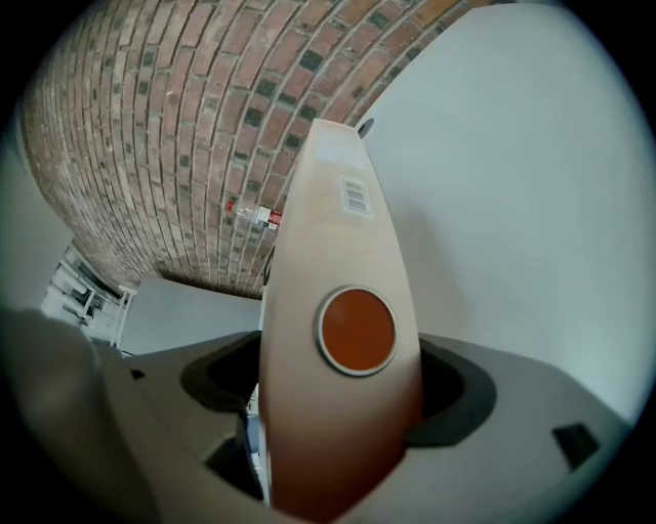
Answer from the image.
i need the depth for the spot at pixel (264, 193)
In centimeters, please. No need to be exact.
around 46 centimeters
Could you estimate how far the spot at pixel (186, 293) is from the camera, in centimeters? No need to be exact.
around 75 centimeters
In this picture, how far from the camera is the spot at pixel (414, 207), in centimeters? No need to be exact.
around 13 centimeters
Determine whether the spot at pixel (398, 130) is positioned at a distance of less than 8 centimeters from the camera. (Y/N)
N
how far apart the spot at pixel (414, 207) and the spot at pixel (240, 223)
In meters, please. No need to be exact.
around 0.60 meters
